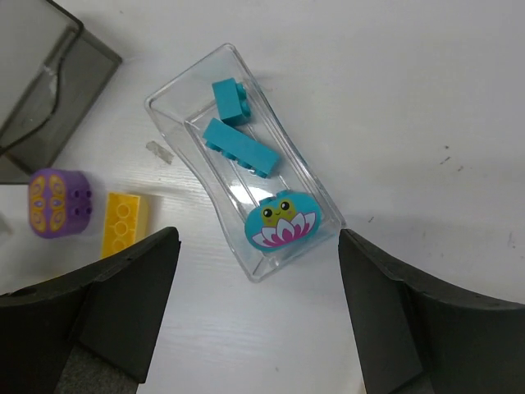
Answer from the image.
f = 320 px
Input: which is closer to the gripper fingertips, the purple brick located at x=59, y=201 or the frog?
Output: The frog
Input: Give the horizontal direction the small yellow brick located at x=125, y=223 has to move in to be centred in the image.
Output: Right
